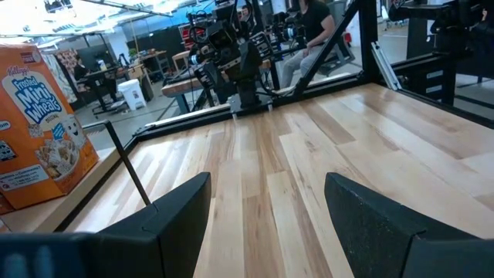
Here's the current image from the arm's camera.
How much space is there between your fingertips and the orange box at (49, 157)? A rough figure will do. Say it as you would aloud.
Answer:
one hundred ninety-three millimetres
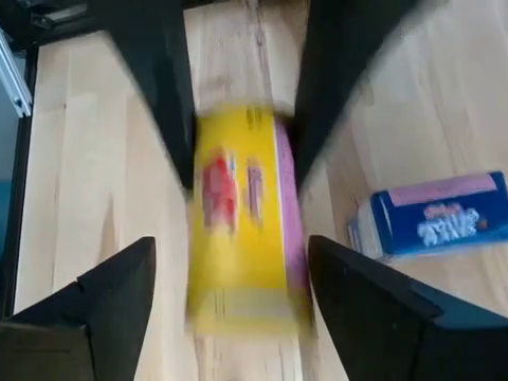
How much space is there between your fingertips and the yellow cereal box at (247, 286)? A rough figure will do. Say it as you would aloud.
Answer:
twenty-one millimetres
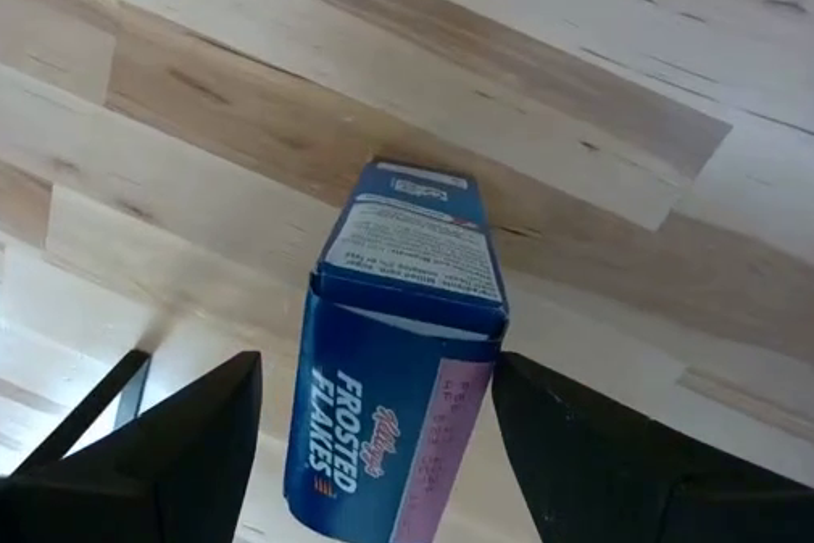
How much space is there between your fingertips and the blue box at (407, 308)? A rough figure will do. Say it as you would aloud.
Answer:
seventeen millimetres
